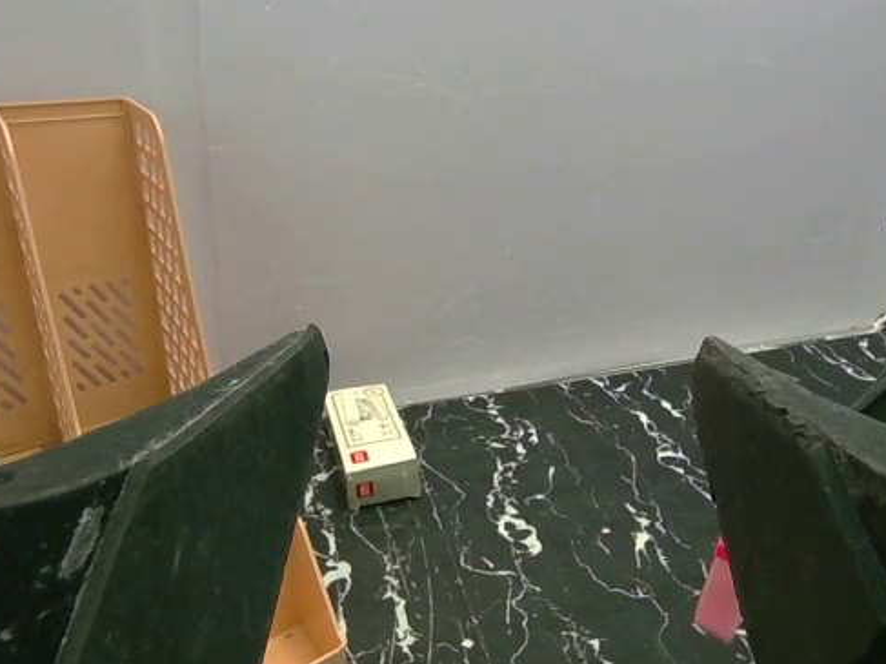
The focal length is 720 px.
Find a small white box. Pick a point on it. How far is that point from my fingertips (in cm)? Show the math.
Where the fingertips would meet: pixel (505, 356), depth ≈ 14.9 cm
Small white box: pixel (379, 459), depth ≈ 52.2 cm
Forward = object depth − fingertip depth = 52.2 − 14.9 = 37.3 cm
Right of the fingertips ≈ -9.7 cm
Down from the fingertips ≈ 12.3 cm
Total distance = √(forward² + right² + down²) = √(37.3² + (-9.7)² + 12.3²) = 40.5 cm
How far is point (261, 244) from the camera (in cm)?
59.0
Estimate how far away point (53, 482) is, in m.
0.071
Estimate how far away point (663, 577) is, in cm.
47.7
